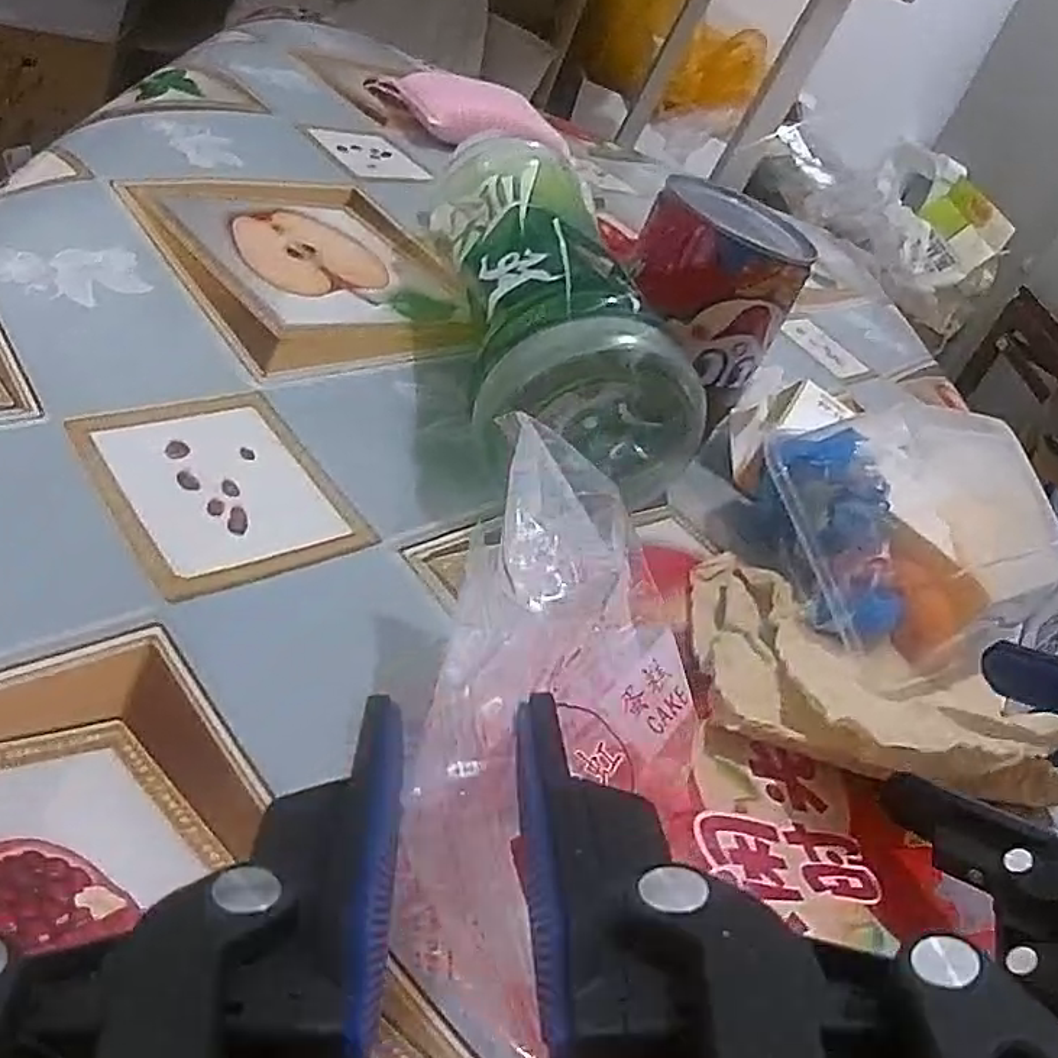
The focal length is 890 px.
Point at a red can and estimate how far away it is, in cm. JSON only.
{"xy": [718, 261], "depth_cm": 29.5}
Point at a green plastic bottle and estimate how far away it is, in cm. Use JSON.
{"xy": [573, 352], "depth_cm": 24.6}
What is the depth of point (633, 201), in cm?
58.9
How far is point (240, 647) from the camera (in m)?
0.204
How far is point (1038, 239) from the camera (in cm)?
154.2
